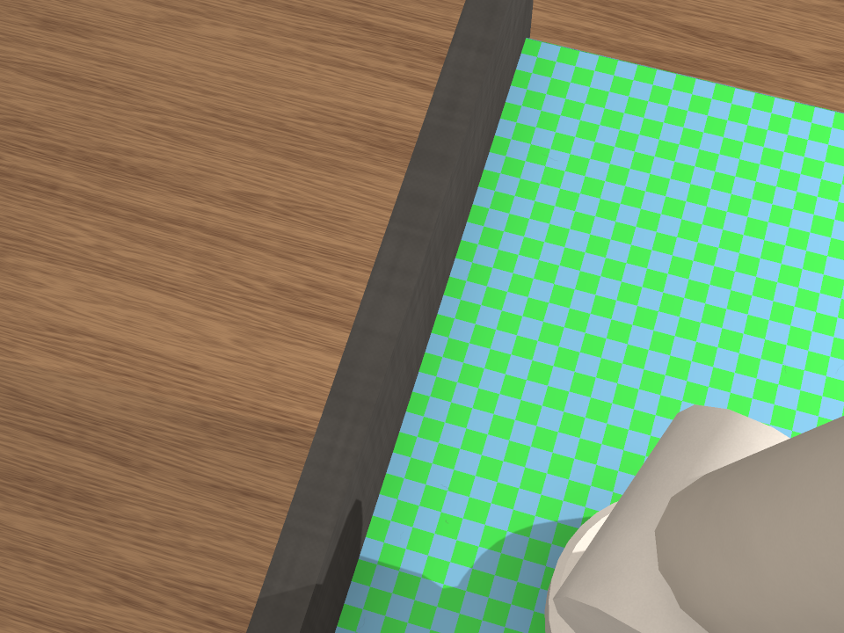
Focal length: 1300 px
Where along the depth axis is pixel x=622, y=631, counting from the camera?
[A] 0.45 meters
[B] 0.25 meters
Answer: A
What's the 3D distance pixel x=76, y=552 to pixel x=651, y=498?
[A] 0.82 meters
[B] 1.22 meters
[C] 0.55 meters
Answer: B
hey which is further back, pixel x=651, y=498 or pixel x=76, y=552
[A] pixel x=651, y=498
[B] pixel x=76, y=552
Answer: B
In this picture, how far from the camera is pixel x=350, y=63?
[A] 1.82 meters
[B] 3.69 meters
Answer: A
